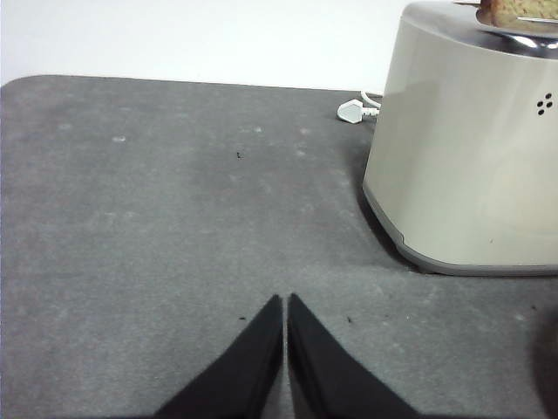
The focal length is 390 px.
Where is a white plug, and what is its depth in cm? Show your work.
Position in the image: (351, 111)
Edges: (353, 99), (361, 120)
Apparent size = √((361 − 353)² + (120 − 99)²) = 22 px
Real size ≈ 3.4 cm
Depth = focal length × real size ÷ apparent size = 390 × 3.4 ÷ 22 = 60.3 cm
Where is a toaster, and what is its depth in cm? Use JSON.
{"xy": [459, 185], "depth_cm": 26.8}
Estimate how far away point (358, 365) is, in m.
0.079
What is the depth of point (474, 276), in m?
0.327
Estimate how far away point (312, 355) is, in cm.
8.4
